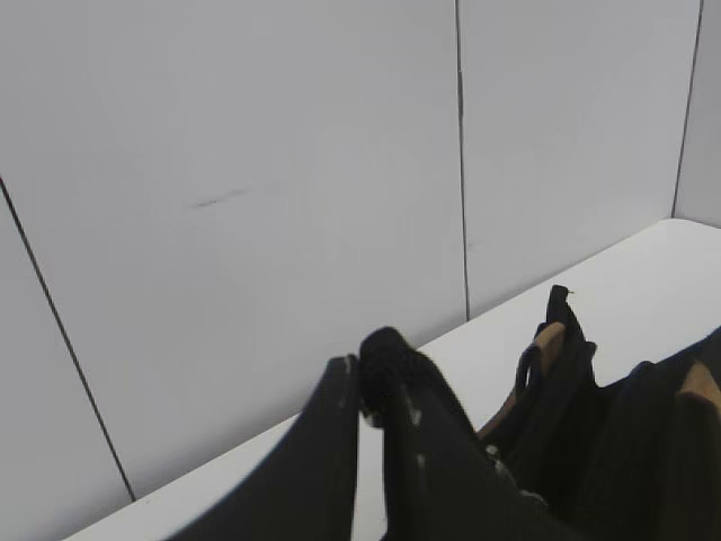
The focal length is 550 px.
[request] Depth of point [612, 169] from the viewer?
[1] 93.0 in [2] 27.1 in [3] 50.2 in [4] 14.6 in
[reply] [2] 27.1 in
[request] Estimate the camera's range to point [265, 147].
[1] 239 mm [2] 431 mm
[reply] [2] 431 mm
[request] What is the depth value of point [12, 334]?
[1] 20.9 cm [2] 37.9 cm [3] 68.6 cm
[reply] [2] 37.9 cm
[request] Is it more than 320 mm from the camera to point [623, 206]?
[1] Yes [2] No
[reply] [1] Yes
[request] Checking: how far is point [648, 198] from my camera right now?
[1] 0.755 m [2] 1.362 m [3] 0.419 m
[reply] [1] 0.755 m
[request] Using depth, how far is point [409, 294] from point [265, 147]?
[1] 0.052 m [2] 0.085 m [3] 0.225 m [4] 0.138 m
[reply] [3] 0.225 m
